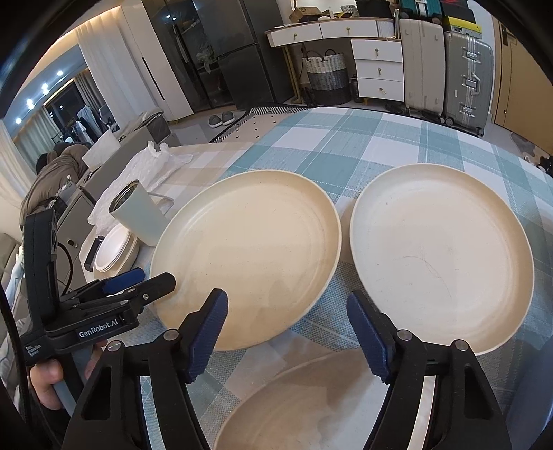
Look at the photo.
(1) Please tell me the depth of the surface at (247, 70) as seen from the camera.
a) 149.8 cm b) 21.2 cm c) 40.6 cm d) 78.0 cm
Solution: a
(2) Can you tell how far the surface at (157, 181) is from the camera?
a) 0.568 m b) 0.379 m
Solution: a
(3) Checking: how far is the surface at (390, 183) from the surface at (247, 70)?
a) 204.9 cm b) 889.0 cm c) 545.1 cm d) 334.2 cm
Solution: a
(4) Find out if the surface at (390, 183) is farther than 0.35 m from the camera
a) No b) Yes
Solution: a
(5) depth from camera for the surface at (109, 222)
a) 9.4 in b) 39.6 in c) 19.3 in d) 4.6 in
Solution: c
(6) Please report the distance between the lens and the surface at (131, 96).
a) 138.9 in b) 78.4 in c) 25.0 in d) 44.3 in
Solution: b
